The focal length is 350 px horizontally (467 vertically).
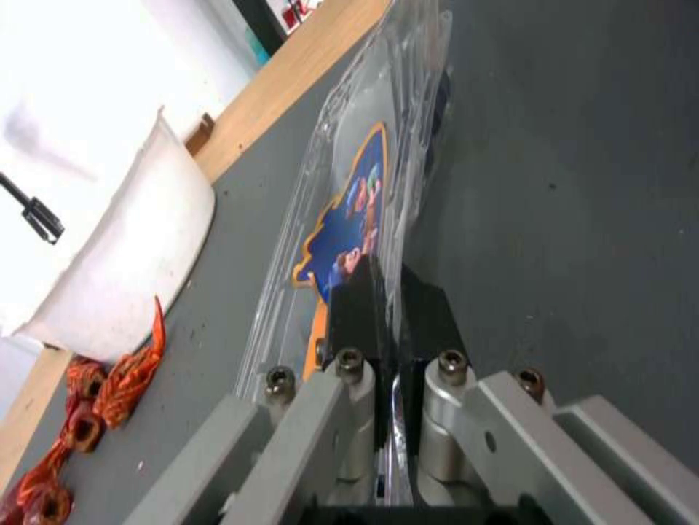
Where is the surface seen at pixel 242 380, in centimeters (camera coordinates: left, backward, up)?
(6.5, -21.2, -5.3)

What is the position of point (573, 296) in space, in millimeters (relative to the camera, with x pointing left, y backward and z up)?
(-74, -115, -8)

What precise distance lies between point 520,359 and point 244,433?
0.091 metres

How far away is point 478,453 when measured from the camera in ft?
0.258

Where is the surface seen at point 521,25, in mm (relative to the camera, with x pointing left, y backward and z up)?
(-98, -197, 101)

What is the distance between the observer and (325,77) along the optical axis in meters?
0.360

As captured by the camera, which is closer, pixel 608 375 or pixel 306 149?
pixel 608 375

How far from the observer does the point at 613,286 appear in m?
0.109

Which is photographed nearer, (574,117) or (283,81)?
(574,117)

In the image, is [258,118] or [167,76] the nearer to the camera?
[258,118]

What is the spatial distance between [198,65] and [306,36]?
0.251 meters

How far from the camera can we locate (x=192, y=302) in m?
0.318

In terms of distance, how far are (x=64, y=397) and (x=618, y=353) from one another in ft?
1.862

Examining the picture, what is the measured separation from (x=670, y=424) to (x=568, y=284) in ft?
0.132

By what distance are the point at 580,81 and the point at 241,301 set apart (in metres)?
0.225

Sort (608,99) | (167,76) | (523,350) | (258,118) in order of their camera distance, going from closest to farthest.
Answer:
(523,350) → (608,99) → (258,118) → (167,76)

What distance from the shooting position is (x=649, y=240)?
109mm

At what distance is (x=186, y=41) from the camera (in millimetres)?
607

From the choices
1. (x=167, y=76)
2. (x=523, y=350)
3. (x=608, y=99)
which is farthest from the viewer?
(x=167, y=76)

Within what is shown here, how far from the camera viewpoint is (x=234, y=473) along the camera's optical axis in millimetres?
69

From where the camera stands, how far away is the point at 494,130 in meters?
0.174

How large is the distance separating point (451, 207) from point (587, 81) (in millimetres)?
69

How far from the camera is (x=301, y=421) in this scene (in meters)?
0.070
